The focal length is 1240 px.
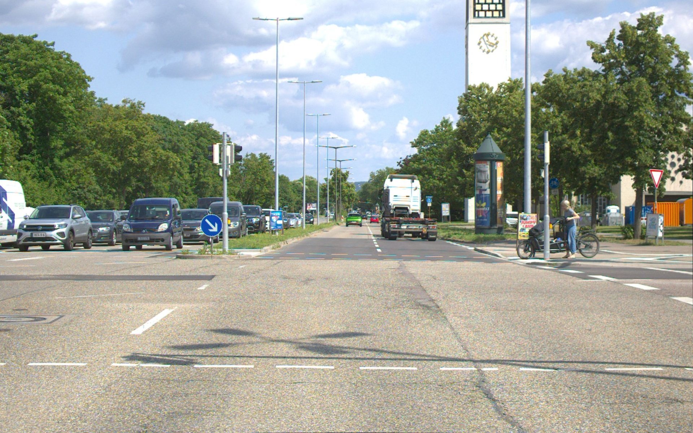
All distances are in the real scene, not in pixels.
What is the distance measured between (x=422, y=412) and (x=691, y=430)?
181 centimetres

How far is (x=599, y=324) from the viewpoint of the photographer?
1422cm

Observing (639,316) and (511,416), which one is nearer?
(511,416)

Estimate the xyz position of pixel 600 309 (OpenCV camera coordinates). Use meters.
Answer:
(3.31, 1.24, 15.98)

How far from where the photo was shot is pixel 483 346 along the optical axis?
12.2 m

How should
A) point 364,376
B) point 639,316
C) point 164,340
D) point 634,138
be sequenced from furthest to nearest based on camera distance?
point 634,138 > point 639,316 > point 164,340 > point 364,376

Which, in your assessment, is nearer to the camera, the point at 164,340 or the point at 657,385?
the point at 657,385

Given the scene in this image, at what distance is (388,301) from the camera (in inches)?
674

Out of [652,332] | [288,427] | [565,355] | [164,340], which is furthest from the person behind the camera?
[652,332]

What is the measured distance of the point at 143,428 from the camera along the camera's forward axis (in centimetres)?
788

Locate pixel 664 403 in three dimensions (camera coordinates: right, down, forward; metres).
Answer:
(2.36, 1.40, 9.10)

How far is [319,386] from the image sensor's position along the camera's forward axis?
965 centimetres

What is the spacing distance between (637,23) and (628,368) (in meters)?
45.2

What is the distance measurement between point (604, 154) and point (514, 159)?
18935 millimetres

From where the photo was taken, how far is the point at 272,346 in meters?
12.1

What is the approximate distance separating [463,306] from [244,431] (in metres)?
8.56

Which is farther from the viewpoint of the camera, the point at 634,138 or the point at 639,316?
the point at 634,138

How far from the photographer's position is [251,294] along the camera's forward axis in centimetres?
1778

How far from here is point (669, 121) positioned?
52.2m

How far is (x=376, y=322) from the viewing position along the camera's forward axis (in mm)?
14422

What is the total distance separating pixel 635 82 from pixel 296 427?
47.3 m

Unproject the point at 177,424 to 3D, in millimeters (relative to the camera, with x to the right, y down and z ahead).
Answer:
(-1100, 1391, 8167)

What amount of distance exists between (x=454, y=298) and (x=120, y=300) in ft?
15.3
